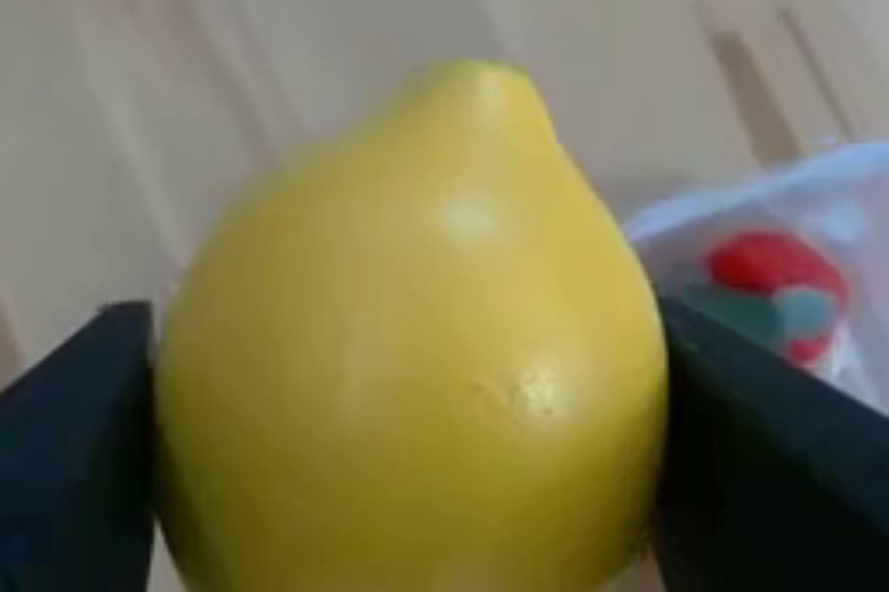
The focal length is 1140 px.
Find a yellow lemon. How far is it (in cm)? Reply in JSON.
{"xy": [411, 338], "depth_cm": 8.2}
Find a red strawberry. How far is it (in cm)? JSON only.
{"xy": [761, 264], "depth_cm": 23.5}
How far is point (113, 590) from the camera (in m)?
0.09
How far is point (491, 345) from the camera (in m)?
0.08
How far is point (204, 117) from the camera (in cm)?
26.8
